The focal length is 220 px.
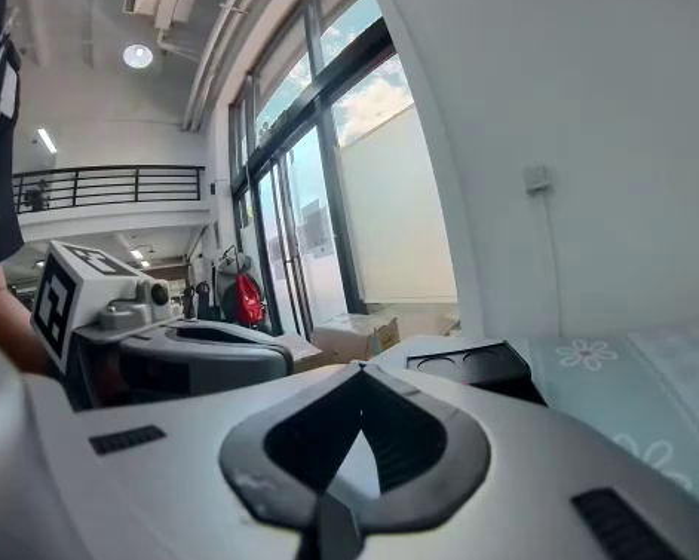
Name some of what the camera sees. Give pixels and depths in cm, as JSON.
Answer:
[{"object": "box", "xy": [478, 366], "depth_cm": 41.2}]

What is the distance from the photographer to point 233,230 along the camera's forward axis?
347.4 cm

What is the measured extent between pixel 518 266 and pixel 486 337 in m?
0.315

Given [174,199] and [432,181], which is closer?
[432,181]

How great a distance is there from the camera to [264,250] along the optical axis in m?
2.820

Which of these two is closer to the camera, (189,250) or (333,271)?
(333,271)

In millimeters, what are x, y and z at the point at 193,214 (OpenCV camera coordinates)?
(-3122, -1240, 3899)

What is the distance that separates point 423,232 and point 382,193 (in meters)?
0.409

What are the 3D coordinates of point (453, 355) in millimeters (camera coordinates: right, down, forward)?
(241, 182, 486)

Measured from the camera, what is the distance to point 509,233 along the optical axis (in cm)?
67.5

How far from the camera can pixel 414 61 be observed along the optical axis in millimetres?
734

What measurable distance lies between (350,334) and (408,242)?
26.33 inches

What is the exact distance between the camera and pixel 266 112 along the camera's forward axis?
2.581 m

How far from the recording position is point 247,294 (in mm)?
2576

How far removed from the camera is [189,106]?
10.363 feet

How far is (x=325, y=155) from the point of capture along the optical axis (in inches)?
66.30

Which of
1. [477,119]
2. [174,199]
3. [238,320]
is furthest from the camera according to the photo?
[174,199]

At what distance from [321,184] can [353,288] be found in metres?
0.946
